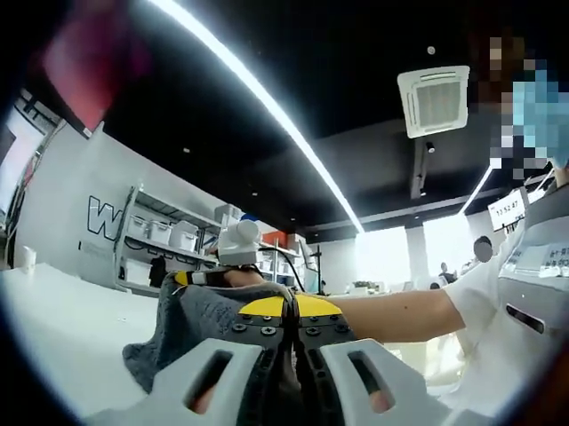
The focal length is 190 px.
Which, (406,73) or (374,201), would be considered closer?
(406,73)

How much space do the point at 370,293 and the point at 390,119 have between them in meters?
2.957

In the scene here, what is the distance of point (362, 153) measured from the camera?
3.015m

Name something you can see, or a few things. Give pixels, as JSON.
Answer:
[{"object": "white table", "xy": [62, 328]}, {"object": "dark grey towel", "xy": [191, 324]}]

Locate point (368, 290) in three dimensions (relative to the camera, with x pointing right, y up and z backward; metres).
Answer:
(1.513, -1.459, -3.074)

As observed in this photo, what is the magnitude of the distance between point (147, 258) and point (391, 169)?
15.049ft

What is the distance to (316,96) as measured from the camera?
2129 millimetres

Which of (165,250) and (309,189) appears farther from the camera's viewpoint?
(309,189)

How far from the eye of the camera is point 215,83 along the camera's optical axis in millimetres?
1847

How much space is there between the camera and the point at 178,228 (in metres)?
2.195

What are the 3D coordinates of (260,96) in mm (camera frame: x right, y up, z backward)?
(-259, 1131, -1561)

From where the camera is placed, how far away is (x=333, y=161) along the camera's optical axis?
3.251 meters

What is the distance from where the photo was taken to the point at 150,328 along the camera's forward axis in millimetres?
345

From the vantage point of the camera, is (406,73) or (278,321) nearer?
(278,321)

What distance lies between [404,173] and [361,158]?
118.8 centimetres

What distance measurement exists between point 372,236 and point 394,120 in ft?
13.441

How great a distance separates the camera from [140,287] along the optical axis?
154.3cm

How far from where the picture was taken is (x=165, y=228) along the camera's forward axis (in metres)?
1.964
